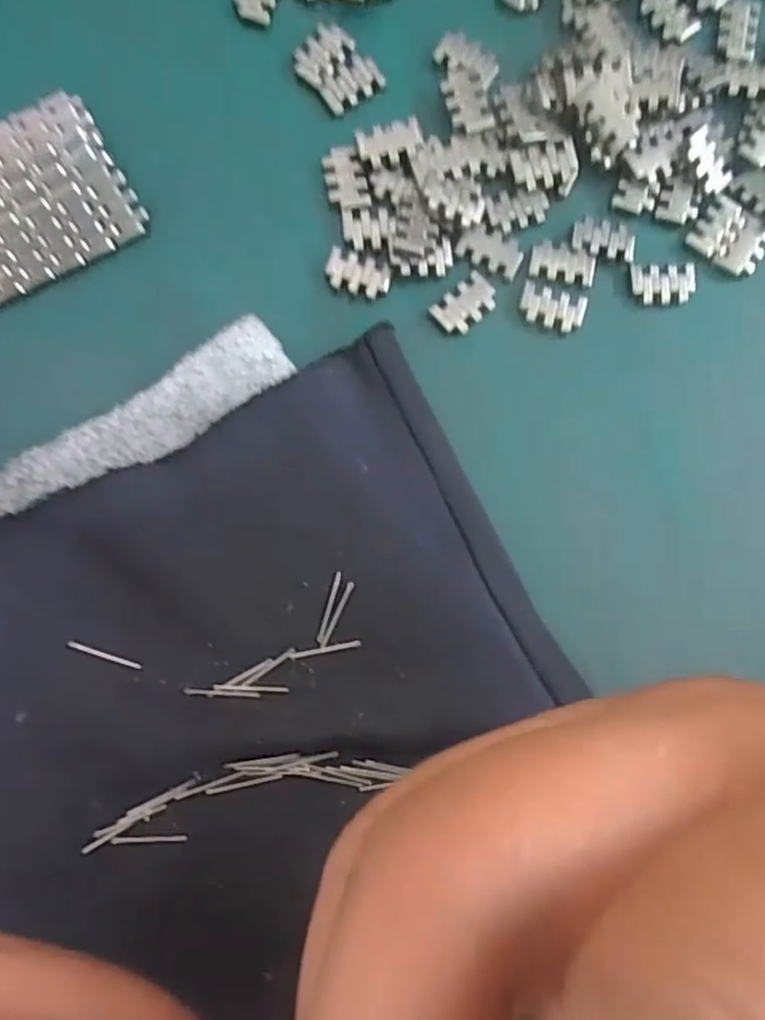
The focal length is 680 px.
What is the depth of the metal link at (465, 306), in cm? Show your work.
Endpoints: (439, 328), (491, 283)
Physical span ≈ 2.1 cm
Span in the image = √((491 - 439)² + (328 - 283)²) = 69 px
Distance from the camera = focal length × physical span / span in the image = 680 × 2.1 / 69 = 20.7 cm
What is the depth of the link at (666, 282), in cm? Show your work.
Endpoints: (629, 285), (696, 284)
Physical span ≈ 2.1 cm
Span in the image = √((696 - 629)² + (285 - 284)²) = 67 px
Distance from the camera = focal length × physical span / span in the image = 680 × 2.1 / 67 = 21.3 cm
